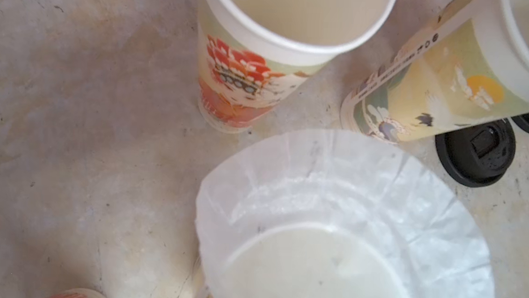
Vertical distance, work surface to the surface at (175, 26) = 0.000 m
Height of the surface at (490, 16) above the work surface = 0.162 m
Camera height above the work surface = 0.273 m
